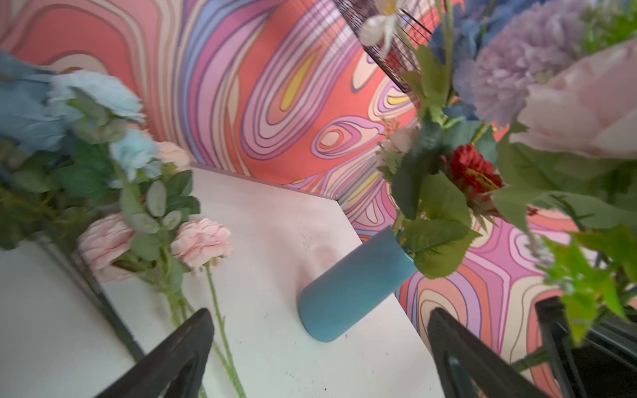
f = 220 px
Operator: In the camera image, the blue vase is absent from which side of the green leaf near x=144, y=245: right or left?
Robot: left
Operator: Sweeping the green leaf farther from the blue vase: fingers go on which side of the green leaf, right or left, in the camera view?
Robot: right
